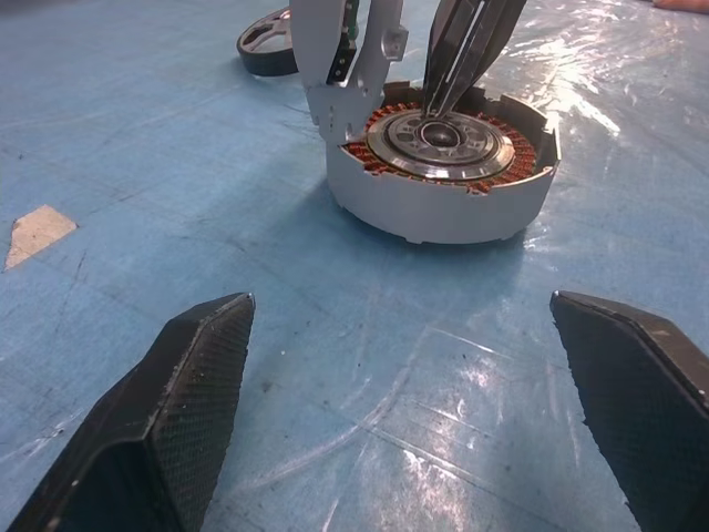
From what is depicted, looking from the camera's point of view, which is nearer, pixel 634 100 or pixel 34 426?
pixel 34 426

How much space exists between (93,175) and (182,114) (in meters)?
0.067

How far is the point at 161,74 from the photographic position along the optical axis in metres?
0.278

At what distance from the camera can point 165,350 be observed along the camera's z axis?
0.233 ft

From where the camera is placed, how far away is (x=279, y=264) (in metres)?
0.155

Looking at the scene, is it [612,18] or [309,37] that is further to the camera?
[612,18]

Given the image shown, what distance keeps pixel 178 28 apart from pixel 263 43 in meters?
0.122

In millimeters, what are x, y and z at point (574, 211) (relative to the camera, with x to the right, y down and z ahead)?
(93, -25, 184)

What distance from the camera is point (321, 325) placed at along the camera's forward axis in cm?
13.6

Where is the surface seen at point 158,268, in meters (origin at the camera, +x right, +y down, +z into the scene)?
(-0.068, 0.000, 0.151)

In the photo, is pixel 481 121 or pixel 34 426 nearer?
pixel 34 426

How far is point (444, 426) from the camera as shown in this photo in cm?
11.4

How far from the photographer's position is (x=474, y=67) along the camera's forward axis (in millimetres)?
171

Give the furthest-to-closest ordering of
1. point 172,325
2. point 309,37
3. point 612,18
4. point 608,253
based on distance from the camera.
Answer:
point 612,18 > point 608,253 > point 309,37 > point 172,325

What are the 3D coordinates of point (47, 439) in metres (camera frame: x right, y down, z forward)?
(-0.076, 0.042, 0.106)

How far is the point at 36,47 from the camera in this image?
312 mm

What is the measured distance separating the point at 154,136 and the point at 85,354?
0.133 meters

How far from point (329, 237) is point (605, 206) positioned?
121 mm

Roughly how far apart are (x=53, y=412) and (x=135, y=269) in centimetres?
5.3

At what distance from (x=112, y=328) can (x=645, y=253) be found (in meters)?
0.189

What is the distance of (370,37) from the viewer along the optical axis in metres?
0.125

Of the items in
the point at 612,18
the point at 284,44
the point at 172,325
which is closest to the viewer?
the point at 172,325

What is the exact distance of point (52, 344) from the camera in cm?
12.6
